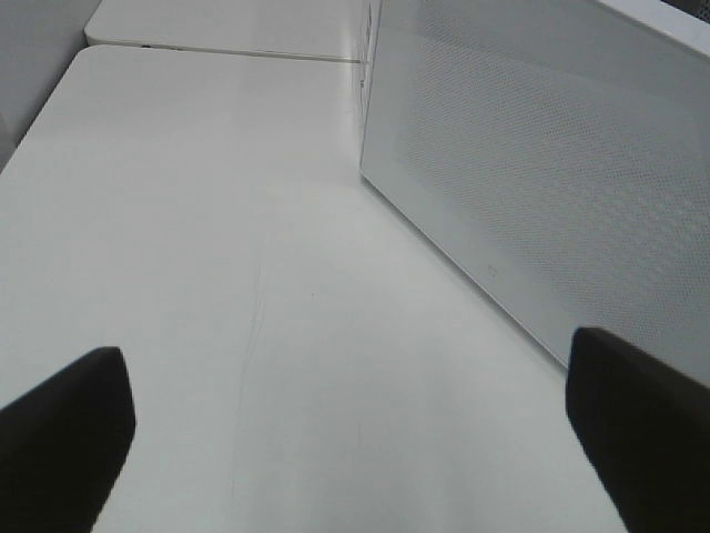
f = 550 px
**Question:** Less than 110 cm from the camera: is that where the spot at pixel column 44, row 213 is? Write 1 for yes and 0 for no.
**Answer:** 1

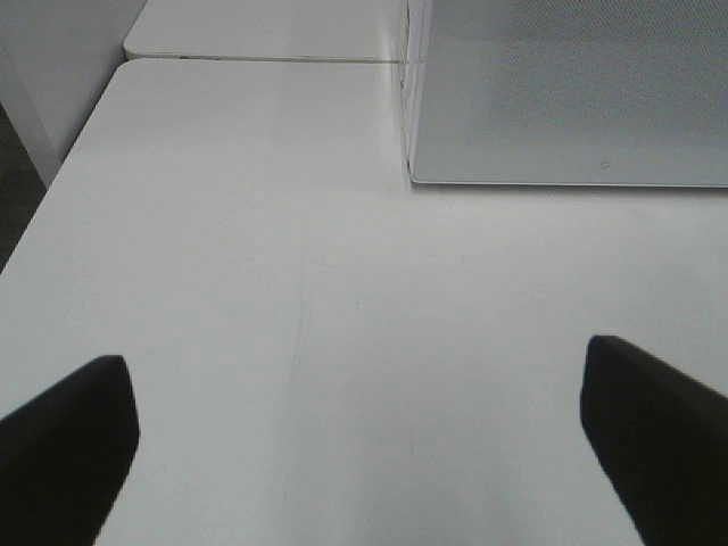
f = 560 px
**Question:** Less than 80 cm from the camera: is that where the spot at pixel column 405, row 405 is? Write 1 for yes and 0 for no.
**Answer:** 1

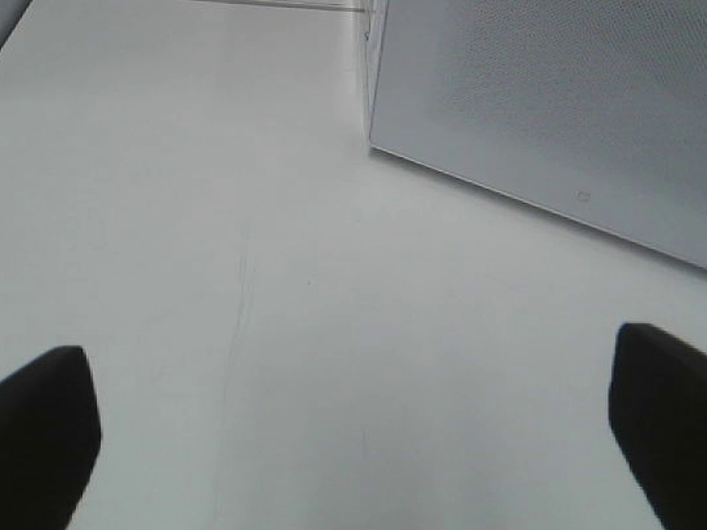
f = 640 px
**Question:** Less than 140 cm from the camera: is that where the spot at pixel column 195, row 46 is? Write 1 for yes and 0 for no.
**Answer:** 1

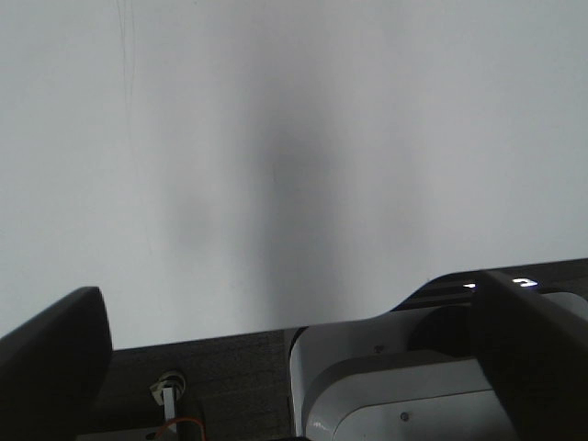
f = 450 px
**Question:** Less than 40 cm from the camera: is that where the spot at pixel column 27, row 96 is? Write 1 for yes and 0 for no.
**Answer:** 1

